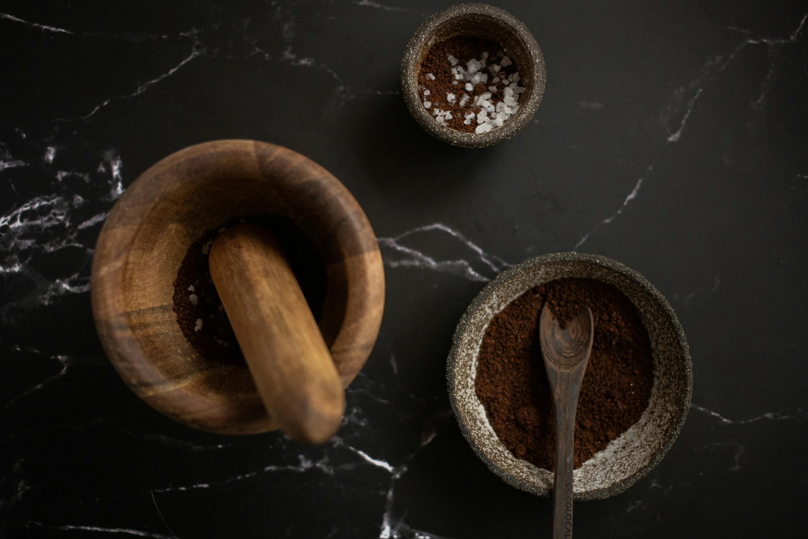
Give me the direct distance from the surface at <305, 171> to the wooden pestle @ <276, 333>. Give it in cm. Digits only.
6.9
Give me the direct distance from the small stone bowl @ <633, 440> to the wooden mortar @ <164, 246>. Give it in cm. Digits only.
26.5
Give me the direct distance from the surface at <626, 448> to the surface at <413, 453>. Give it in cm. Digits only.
12.1
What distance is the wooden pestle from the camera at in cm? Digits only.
26.7
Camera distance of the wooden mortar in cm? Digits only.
30.4
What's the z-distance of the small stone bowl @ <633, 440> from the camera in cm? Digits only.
37.2
